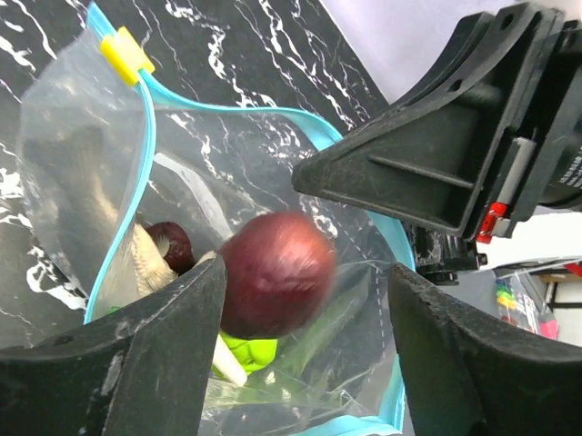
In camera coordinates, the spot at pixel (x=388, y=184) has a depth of 17.9 cm.
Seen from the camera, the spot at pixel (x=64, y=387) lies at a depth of 5.7 cm.
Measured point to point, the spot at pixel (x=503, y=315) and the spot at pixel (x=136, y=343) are 77.4 cm apart.
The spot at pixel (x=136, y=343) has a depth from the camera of 8.0 cm.
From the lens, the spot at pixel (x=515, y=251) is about 41.5 cm away.
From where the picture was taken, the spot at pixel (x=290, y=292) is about 18.8 cm away.
